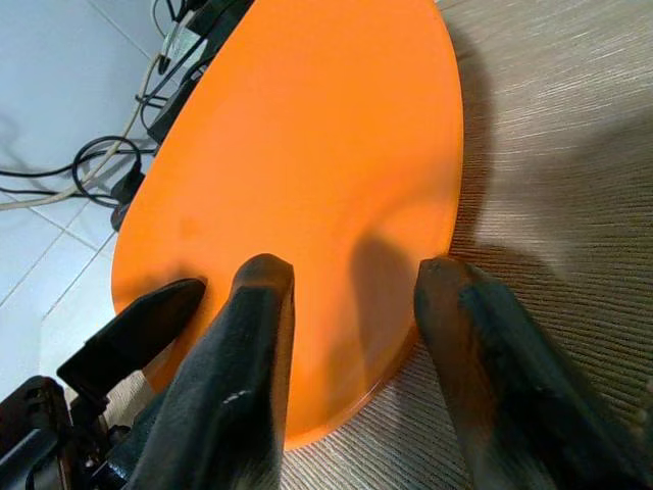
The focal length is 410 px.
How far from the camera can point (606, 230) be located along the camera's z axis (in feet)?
0.314

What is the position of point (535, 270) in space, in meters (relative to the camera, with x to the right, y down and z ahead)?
(0.053, 0.008, 0.103)

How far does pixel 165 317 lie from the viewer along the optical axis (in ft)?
0.694

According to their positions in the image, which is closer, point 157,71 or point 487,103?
point 487,103

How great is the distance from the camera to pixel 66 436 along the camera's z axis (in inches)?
5.85

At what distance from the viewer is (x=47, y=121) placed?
570mm

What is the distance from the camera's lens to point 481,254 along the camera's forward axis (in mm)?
117

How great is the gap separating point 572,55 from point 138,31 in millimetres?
656

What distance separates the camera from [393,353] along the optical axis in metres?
0.117

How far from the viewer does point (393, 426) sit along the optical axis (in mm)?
107

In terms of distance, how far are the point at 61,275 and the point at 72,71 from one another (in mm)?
301

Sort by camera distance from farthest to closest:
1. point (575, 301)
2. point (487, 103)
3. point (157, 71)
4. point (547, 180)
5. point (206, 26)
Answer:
point (157, 71), point (206, 26), point (487, 103), point (547, 180), point (575, 301)

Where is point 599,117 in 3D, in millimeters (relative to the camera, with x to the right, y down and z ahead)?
(79, -35, 117)

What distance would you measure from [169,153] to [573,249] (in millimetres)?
270

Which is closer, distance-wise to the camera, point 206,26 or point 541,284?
point 541,284

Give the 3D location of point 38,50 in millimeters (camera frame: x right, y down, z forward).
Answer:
(-401, -260, 555)

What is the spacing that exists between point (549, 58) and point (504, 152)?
0.048 meters

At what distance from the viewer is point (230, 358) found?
61 mm

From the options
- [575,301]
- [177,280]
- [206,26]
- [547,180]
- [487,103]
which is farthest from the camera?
[206,26]

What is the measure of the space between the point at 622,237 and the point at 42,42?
2.330 feet

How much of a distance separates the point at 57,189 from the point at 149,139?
0.150 meters

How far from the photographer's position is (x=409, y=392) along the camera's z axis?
108 mm

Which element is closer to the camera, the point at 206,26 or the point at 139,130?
the point at 206,26
